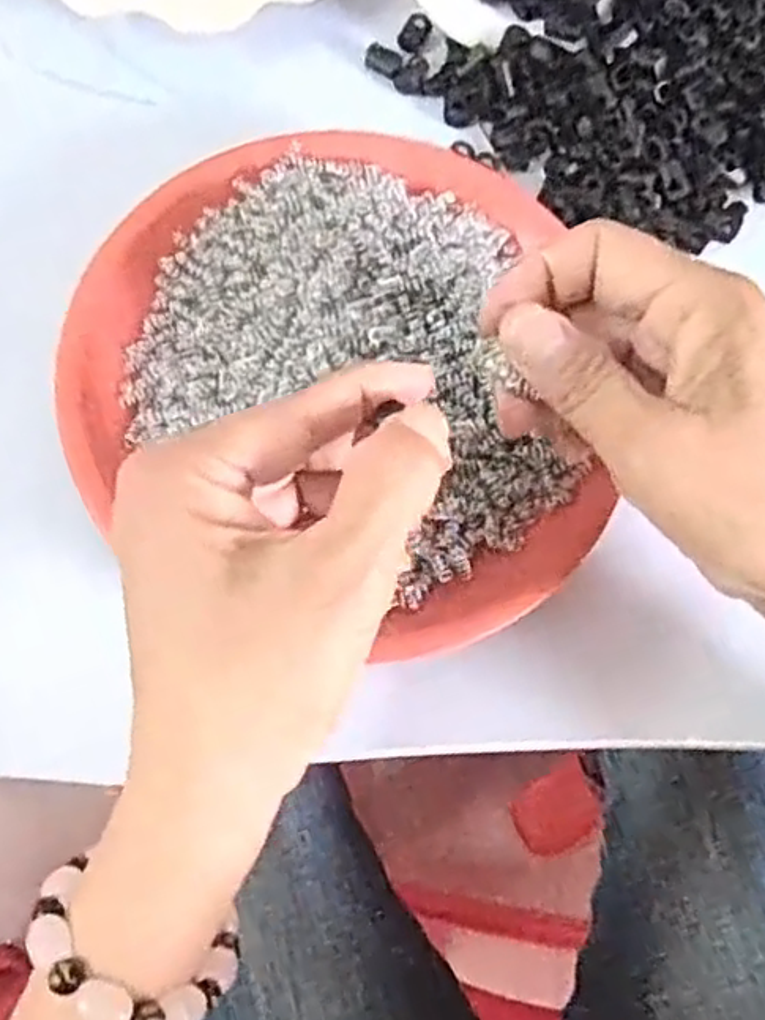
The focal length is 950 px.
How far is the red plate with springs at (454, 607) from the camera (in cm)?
33.6
